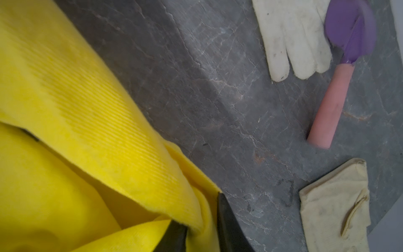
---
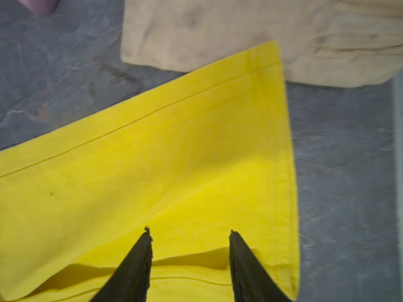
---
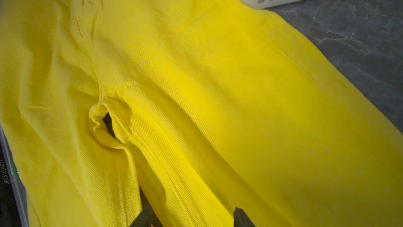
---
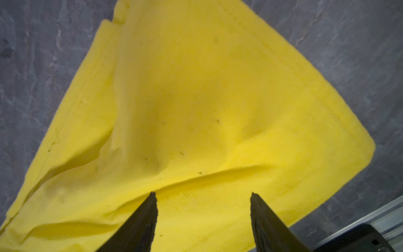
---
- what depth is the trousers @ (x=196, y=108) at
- 11.7 cm.
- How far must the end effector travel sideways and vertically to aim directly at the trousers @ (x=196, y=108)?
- Left: 0.5 cm and up: 4.5 cm.
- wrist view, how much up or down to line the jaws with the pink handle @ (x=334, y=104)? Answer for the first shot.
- Up: 2.7 cm.
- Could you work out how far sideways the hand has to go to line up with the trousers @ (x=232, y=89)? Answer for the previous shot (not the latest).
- Right: 4.3 cm.
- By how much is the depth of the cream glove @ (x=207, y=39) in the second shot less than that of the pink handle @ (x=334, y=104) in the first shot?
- 3.9 cm.
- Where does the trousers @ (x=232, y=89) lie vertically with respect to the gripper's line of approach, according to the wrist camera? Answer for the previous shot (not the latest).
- Up: 4.9 cm.
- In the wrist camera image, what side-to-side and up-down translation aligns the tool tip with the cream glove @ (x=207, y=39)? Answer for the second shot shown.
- Right: 1.4 cm and up: 10.0 cm.
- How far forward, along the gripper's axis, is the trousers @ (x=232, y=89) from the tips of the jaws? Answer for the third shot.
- 10.3 cm.
